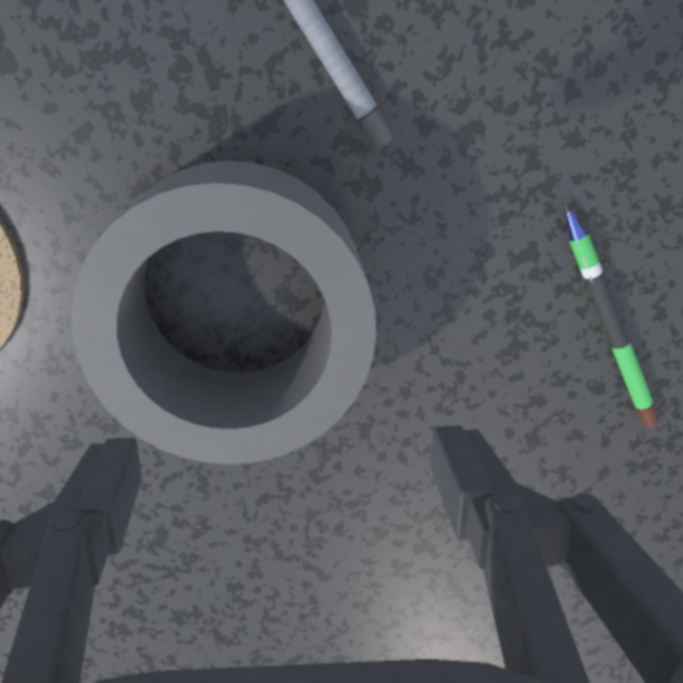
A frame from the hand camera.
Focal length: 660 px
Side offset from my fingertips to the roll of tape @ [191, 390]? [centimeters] 3.7 centimeters to the left.
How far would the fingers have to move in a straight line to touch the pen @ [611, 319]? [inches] Approx. 7.3 inches.
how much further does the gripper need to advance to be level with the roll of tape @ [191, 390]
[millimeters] Approx. 108 millimeters.
